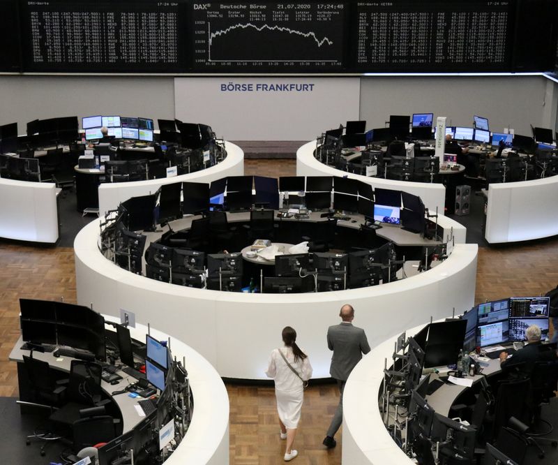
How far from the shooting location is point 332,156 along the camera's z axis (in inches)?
559

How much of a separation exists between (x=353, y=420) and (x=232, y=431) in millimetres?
1886

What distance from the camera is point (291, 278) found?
28.4 ft

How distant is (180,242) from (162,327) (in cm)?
232

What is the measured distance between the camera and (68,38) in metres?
16.8

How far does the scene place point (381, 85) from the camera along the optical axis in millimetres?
17578

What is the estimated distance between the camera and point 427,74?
17.4 meters

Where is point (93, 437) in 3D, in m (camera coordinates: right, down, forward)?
(-1.47, 1.62, 6.73)

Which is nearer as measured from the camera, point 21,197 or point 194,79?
point 21,197

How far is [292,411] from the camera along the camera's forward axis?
7.24 meters

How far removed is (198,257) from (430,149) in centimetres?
815

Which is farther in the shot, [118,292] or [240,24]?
[240,24]

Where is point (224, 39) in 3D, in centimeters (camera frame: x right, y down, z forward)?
(-108, -386, 1698)

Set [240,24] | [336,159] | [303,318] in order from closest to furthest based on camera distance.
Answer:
[303,318], [336,159], [240,24]

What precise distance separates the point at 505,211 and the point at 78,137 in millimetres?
8018

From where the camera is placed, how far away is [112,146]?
15.4 metres

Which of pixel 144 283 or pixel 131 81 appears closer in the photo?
pixel 144 283

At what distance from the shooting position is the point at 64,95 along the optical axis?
17.4 metres

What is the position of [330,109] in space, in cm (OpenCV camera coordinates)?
(108, -255, 1767)

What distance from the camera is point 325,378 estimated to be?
859 centimetres

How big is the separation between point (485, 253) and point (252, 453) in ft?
20.8

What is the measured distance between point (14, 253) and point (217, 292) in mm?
5023

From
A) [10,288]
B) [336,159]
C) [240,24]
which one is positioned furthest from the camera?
[240,24]
